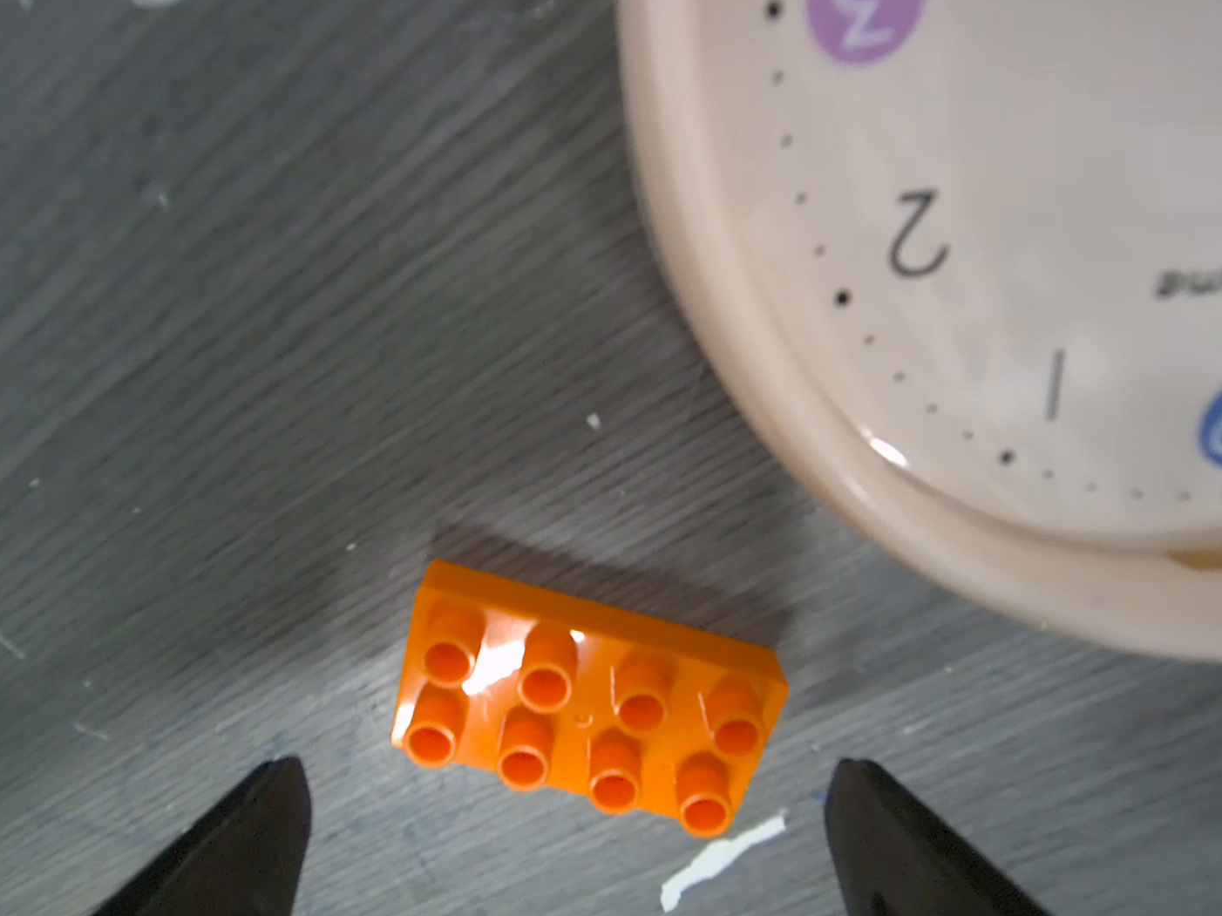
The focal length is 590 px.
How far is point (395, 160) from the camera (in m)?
0.082
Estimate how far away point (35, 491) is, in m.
0.102
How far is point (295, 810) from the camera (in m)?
0.092
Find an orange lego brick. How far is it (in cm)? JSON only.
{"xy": [553, 691], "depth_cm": 9.6}
